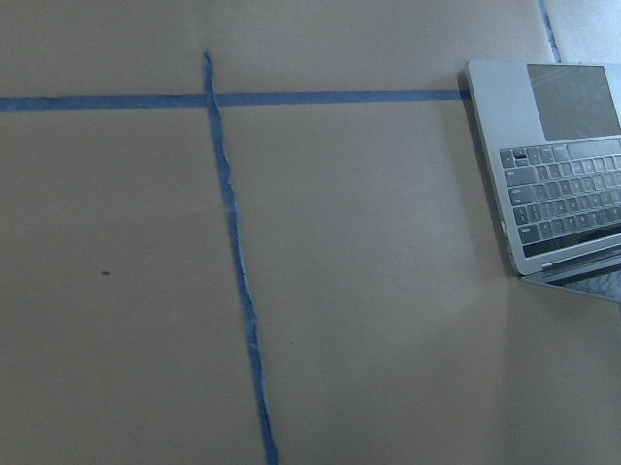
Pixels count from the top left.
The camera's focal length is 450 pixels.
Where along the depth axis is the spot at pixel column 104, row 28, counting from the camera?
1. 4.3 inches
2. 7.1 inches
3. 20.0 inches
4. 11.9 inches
4. 11.9 inches
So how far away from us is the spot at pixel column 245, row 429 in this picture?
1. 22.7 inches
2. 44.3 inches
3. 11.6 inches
3. 11.6 inches
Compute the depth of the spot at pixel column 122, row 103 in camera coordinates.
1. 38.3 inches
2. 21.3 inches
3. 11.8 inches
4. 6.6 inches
3. 11.8 inches
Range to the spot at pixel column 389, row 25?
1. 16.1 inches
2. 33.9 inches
1. 16.1 inches
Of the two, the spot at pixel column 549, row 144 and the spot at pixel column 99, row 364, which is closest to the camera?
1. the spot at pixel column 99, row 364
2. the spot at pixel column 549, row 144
1. the spot at pixel column 99, row 364
